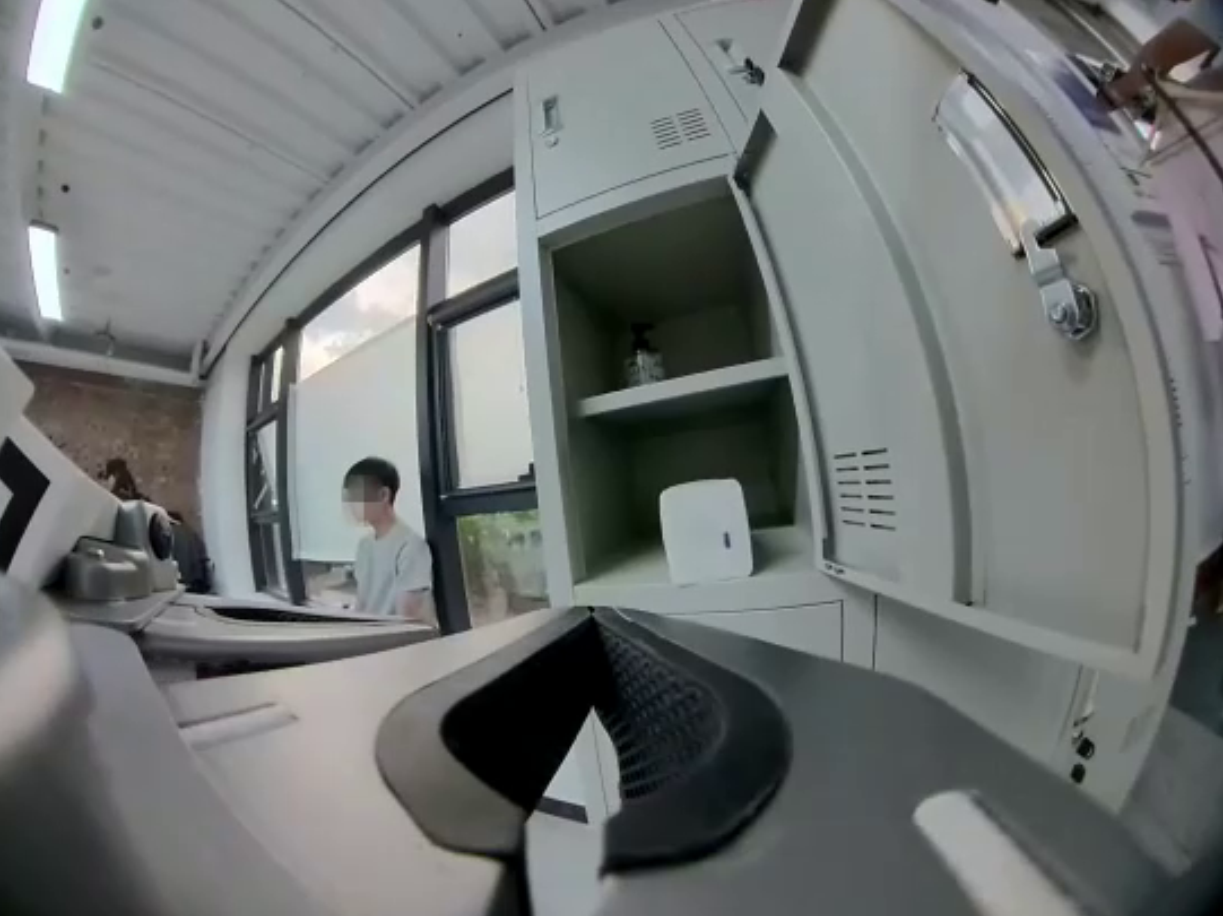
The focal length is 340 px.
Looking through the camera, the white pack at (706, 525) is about thirty centimetres away.
